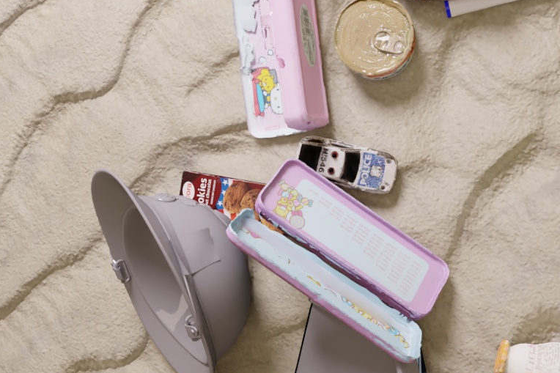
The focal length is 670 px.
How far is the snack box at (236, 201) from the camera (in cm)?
74.7
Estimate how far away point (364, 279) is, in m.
0.642
